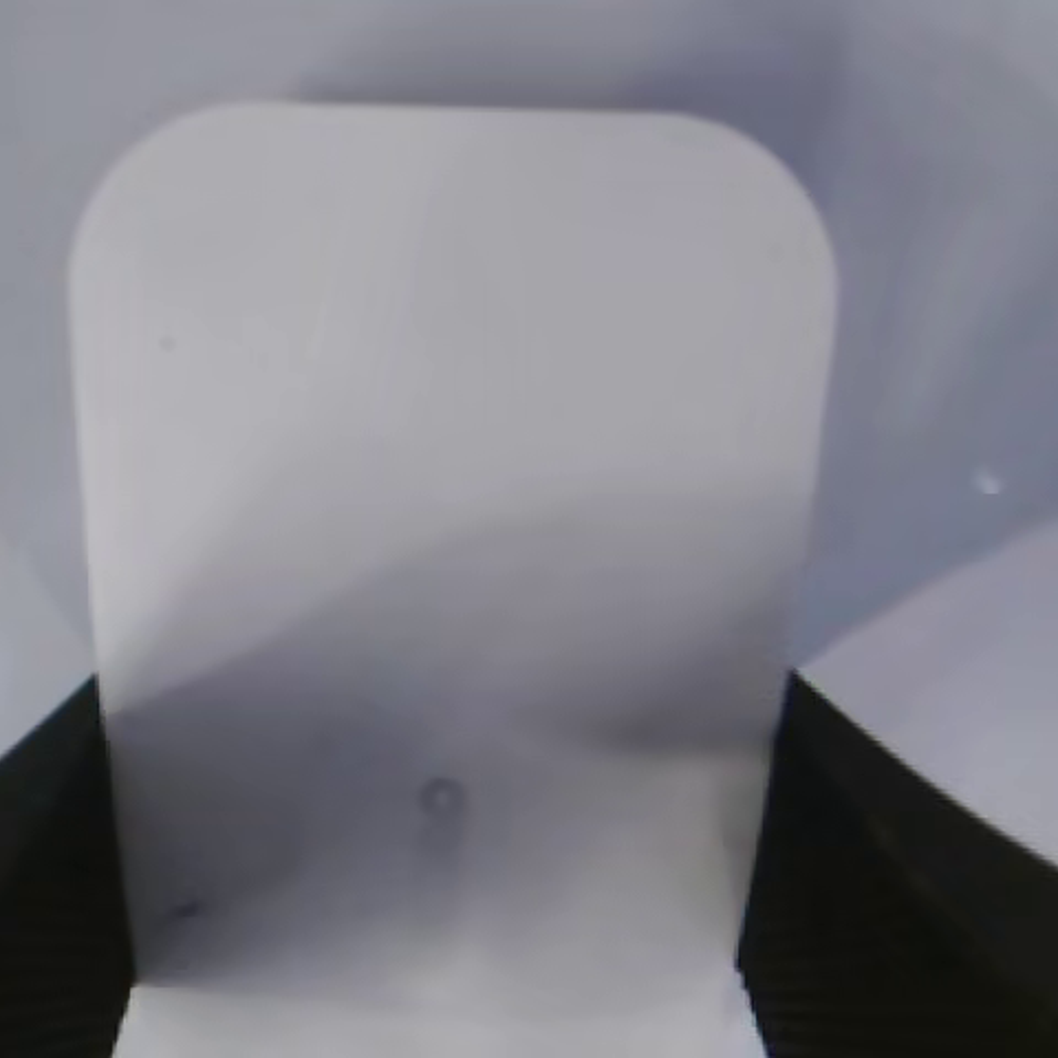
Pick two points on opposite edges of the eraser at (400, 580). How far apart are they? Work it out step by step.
Real size ≈ 6.0 cm
Edge pixels: (89, 580), (792, 580)
Apparent size = 792 − 89 = 703 px
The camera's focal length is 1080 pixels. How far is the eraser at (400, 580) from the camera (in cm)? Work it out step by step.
Depth = focal length × real size ÷ apparent size = 1080 × 6.0 ÷ 703 = 9.2 cm
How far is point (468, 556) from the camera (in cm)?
9.1
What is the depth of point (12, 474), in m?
0.13
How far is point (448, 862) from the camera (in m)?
0.10
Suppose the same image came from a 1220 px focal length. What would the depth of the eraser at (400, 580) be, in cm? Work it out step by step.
Depth = focal length × real size ÷ apparent size = 1220 × 6.0 ÷ 703 = 10.4 cm
